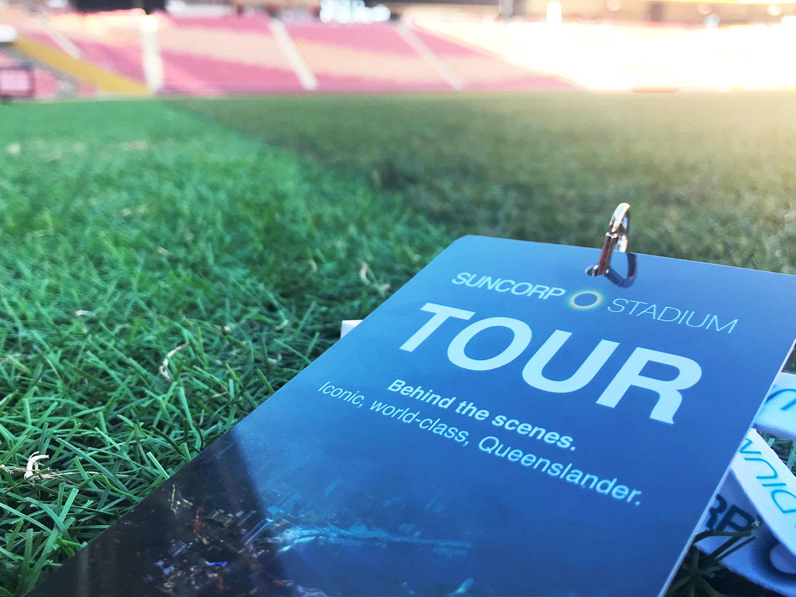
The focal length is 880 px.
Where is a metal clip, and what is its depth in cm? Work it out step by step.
Location: (616, 245)
Edge pixels: (611, 281), (623, 203)
Size in the image = sqrt((623 - 611)^2 + (281 - 203)^2) = 79 px
Real size ≈ 1.8 cm
Distance = focal length * real size / size in the image = 880 * 1.8 / 79 = 20.1 cm
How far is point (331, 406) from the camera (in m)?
0.197
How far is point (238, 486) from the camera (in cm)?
19.5
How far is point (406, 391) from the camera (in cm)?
19.8
